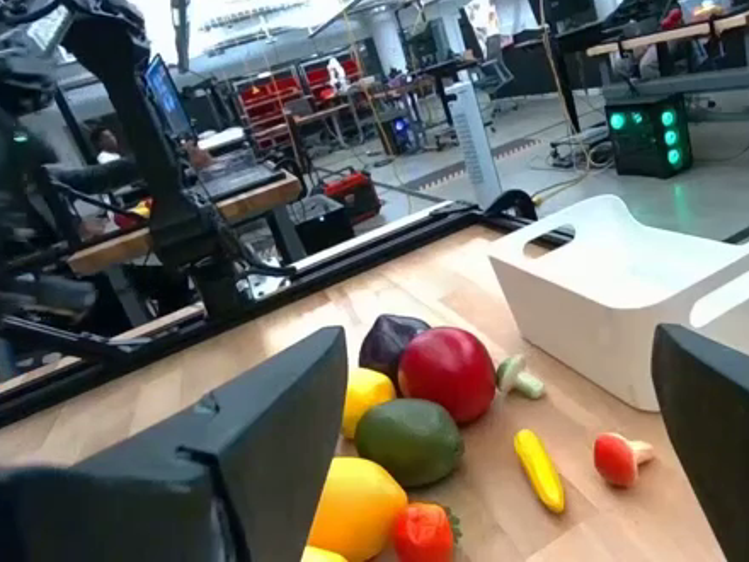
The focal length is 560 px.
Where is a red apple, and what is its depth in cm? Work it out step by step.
Pixel: (446, 368)
Edge pixels: (405, 347), (494, 393)
Span in pixels = sqrt((494 - 405)**2 + (393 - 347)**2) = 100 px
True span ~ 7.0 cm
Distance = focal length * true span / span in pixels = 560 * 7.0 / 100 = 39.2 cm
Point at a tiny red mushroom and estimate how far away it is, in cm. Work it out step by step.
Pixel: (622, 453)
Edge pixels: (613, 485), (626, 439)
Span in pixels = sqrt((626 - 613)**2 + (485 - 439)**2) = 48 px
True span ~ 2.5 cm
Distance = focal length * true span / span in pixels = 560 * 2.5 / 48 = 29.2 cm
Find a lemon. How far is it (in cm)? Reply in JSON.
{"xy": [365, 499], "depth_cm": 29.1}
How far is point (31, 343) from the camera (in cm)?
66.9
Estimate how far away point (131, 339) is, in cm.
74.7
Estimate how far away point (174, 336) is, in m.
0.729
